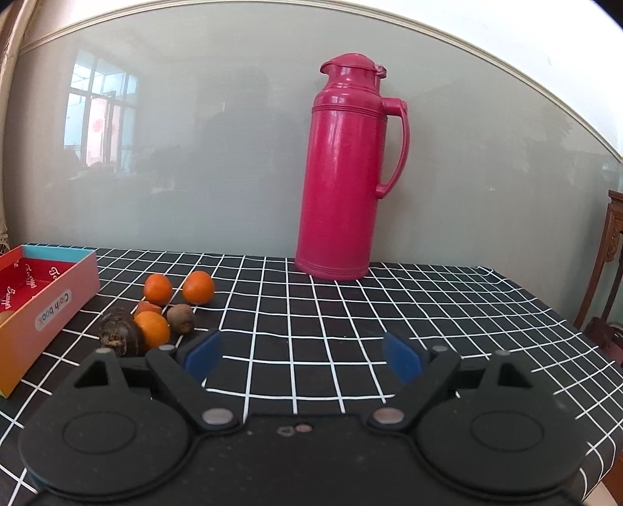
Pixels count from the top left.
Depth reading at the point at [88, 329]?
25.5 centimeters
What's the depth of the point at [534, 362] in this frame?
26.8 centimeters
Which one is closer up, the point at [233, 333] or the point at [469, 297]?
the point at [233, 333]
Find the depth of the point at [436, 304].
41.8 centimeters
